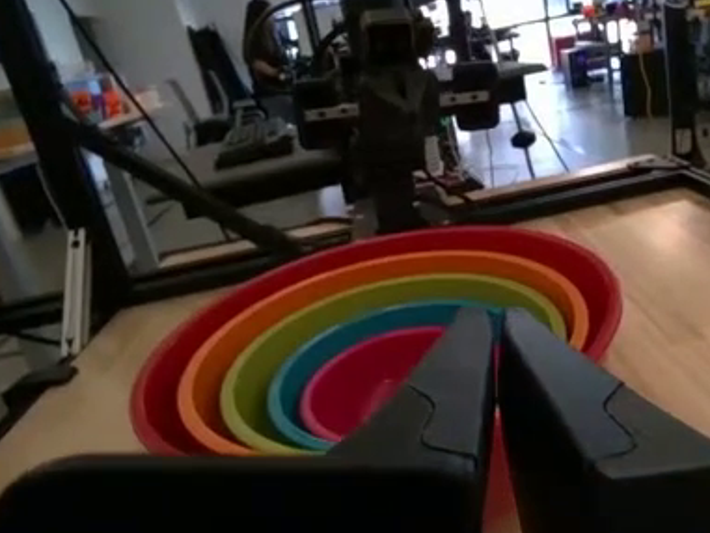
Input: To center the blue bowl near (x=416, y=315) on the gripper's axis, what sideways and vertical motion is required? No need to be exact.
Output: 2 centimetres left; 14 centimetres down
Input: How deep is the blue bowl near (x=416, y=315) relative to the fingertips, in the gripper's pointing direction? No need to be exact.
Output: 26 centimetres
